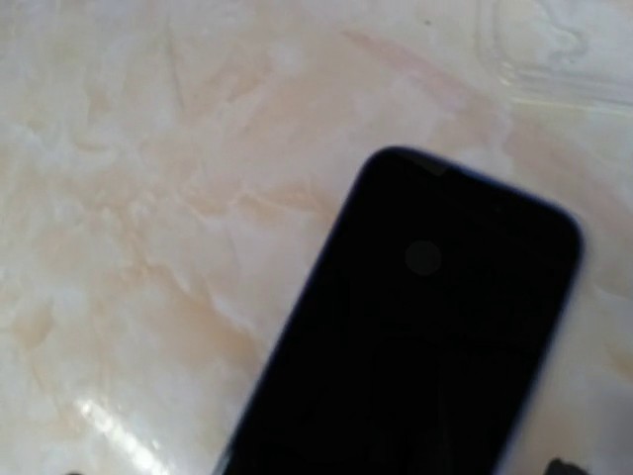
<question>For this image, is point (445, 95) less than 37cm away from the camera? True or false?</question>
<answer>true</answer>
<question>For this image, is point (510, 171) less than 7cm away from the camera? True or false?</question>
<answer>false</answer>
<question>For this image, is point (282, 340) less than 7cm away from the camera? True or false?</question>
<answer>false</answer>
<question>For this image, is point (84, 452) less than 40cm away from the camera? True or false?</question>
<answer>true</answer>
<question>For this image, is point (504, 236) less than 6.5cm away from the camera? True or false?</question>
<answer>false</answer>
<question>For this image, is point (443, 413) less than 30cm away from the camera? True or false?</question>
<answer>true</answer>
